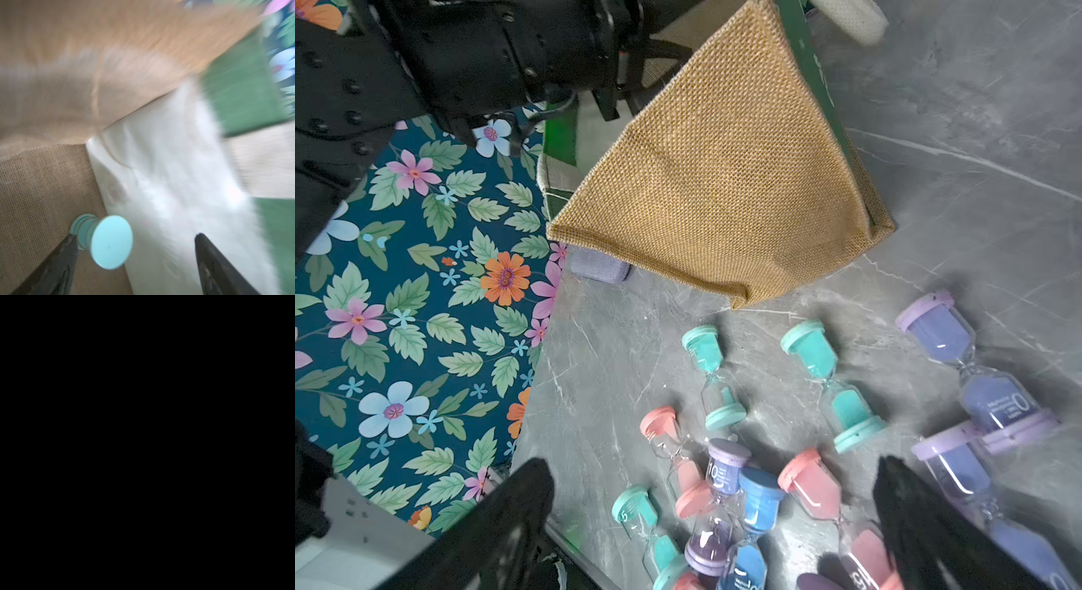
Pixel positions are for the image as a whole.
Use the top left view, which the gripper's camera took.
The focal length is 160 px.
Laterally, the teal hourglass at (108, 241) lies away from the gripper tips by 0.030 m left.
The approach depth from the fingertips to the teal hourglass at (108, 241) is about 0.040 m.
